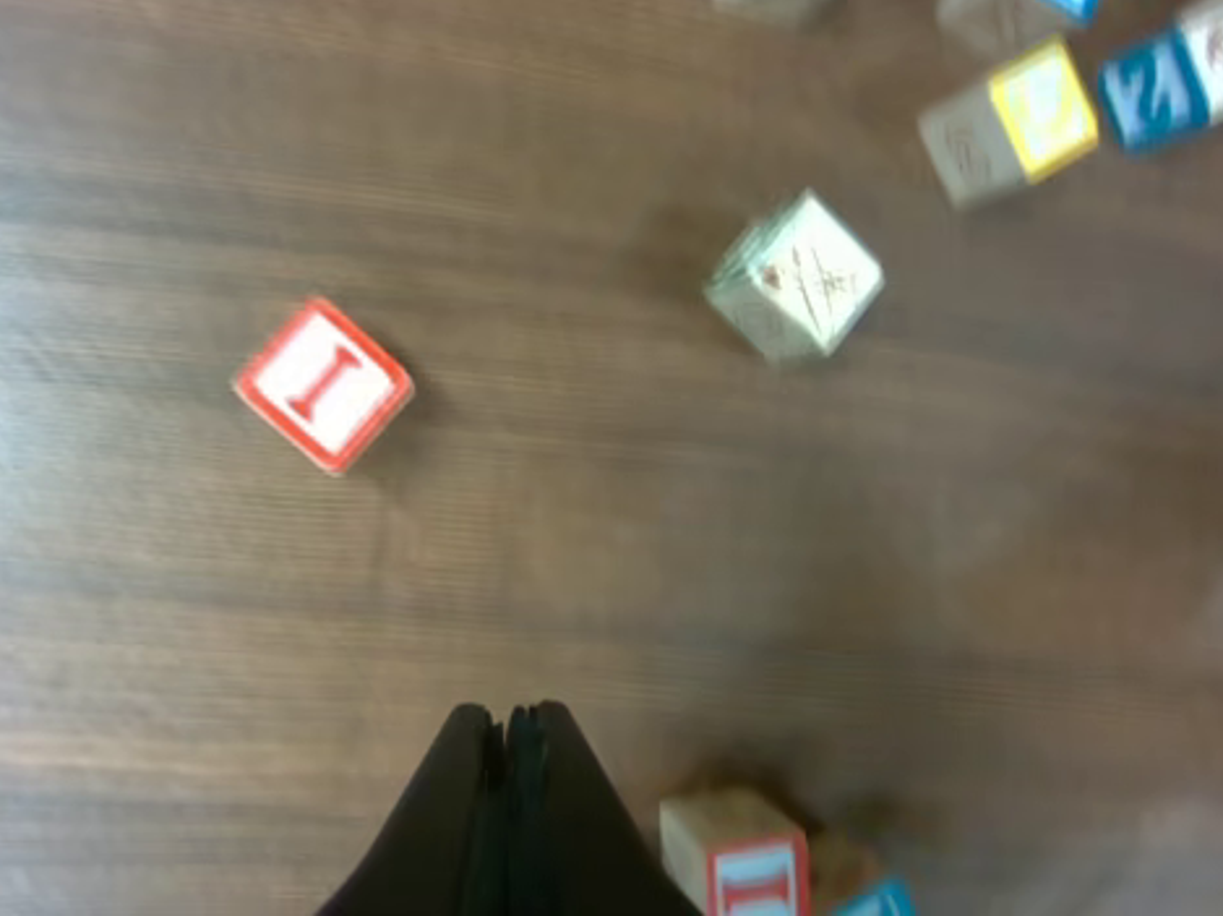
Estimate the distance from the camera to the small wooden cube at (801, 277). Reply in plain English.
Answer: 8.8 inches.
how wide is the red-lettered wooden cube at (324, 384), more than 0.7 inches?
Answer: yes
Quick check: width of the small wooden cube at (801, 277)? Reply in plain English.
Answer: 1.5 inches or so.
